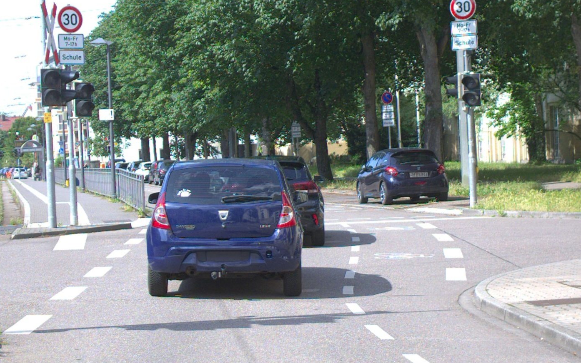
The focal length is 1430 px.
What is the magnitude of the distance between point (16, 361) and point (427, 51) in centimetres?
4079

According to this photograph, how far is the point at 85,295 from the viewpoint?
50.8 ft

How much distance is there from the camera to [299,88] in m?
61.2

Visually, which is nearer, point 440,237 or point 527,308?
point 527,308

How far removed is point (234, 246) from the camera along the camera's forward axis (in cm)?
1504

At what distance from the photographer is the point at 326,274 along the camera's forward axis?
17862 millimetres

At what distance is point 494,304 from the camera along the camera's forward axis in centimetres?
1438

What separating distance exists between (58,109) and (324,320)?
1564 centimetres

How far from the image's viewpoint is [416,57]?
5638 cm

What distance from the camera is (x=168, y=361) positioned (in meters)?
10.7

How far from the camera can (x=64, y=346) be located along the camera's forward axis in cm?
1149

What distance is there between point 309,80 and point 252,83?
674 centimetres

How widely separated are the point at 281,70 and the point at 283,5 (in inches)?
608

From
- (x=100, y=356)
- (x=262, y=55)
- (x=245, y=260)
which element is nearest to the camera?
(x=100, y=356)

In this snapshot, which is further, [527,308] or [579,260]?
[579,260]

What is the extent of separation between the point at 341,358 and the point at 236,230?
177 inches

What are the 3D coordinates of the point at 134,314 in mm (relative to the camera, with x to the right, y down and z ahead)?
(-1495, 1265, 13646)

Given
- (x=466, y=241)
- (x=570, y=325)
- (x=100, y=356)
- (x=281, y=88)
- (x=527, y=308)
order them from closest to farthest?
(x=100, y=356)
(x=570, y=325)
(x=527, y=308)
(x=466, y=241)
(x=281, y=88)

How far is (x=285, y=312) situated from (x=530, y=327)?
8.13 feet

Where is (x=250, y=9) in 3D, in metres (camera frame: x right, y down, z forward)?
(-1.28, -5.40, 45.11)

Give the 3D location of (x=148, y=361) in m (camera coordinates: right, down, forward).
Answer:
(-1.07, 1.34, 10.71)

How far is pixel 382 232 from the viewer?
25.1 metres

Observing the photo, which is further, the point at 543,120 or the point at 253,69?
the point at 543,120
